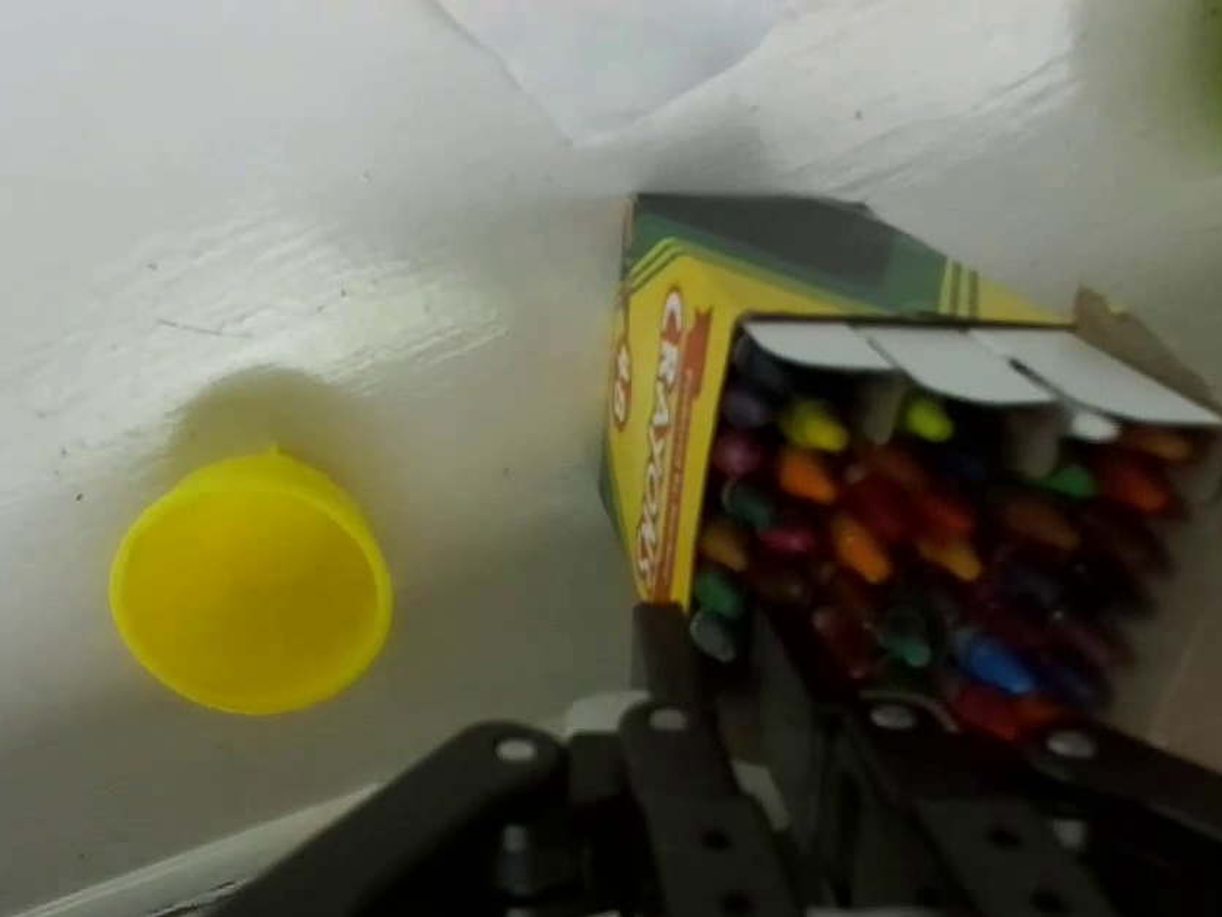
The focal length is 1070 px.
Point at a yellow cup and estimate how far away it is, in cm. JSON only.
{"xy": [250, 575], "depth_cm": 26.2}
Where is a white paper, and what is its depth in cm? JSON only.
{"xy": [601, 56], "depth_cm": 21.4}
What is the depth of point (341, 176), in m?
0.23
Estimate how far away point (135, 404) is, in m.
0.25
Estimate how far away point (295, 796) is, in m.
0.31
